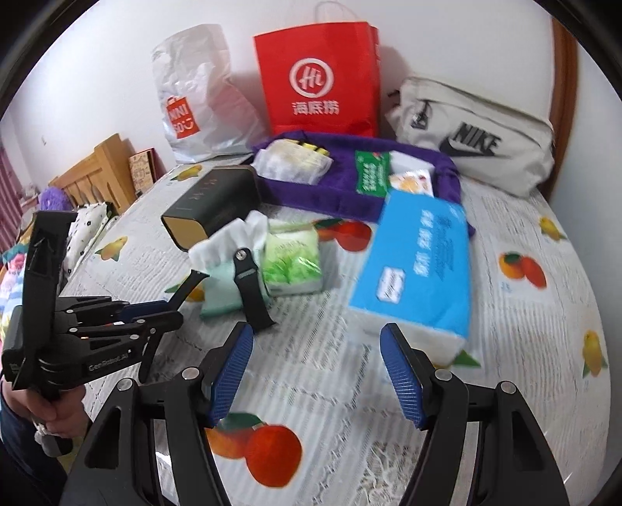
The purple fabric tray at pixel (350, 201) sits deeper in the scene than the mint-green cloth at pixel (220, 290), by 6 centimetres.
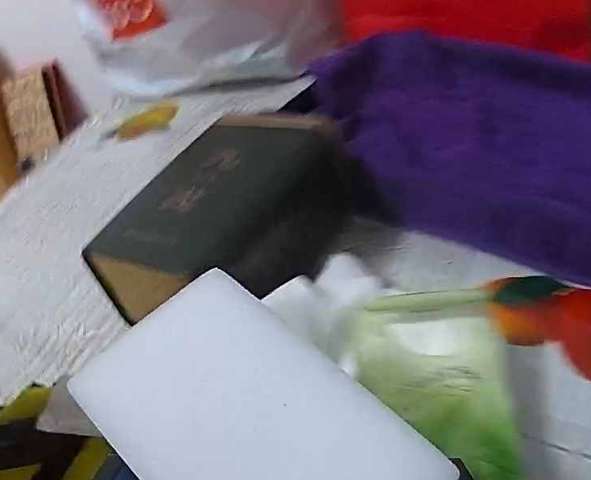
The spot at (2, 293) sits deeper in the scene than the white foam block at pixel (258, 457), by 22 centimetres.
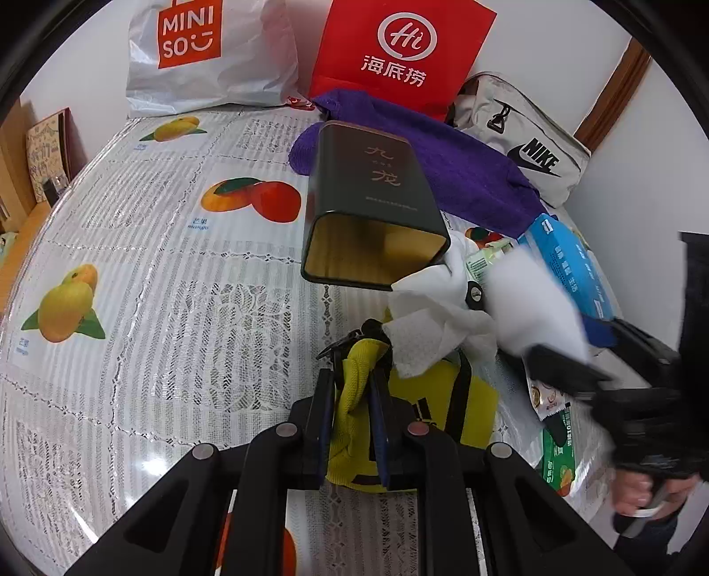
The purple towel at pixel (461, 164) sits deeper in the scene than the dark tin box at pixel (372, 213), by 21 centimetres.
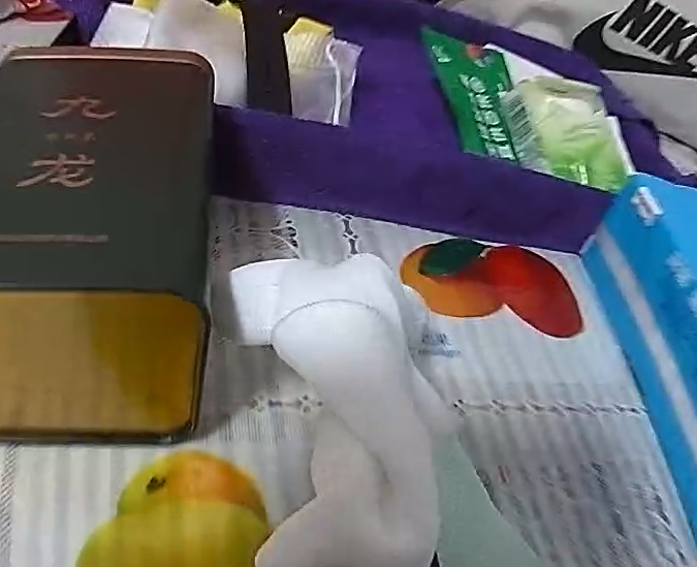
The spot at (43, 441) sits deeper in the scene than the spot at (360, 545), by 7 centimetres.
